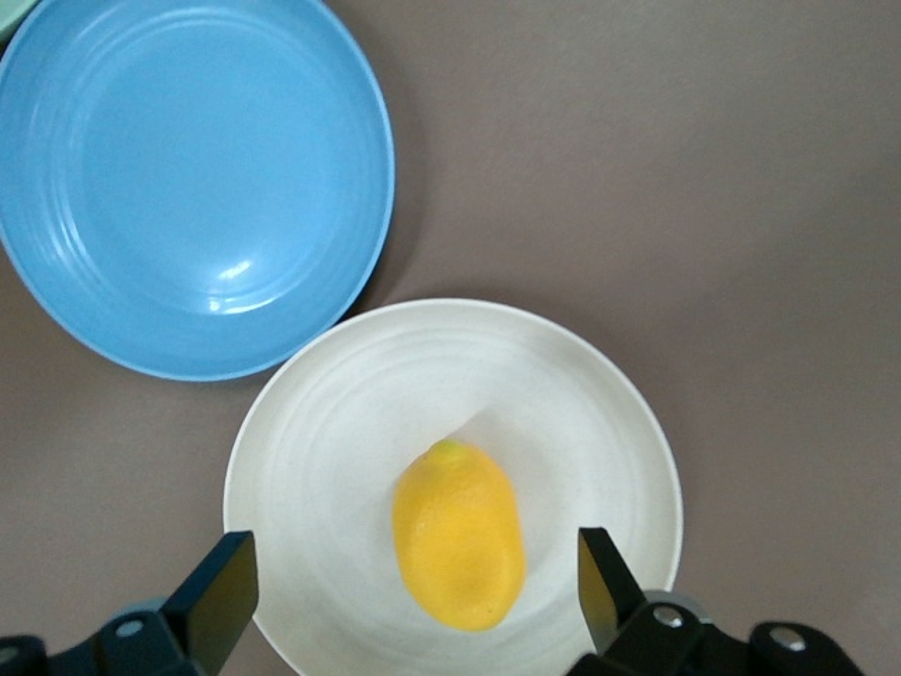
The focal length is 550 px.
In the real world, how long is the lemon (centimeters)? around 8.1 cm
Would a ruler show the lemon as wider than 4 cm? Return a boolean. true
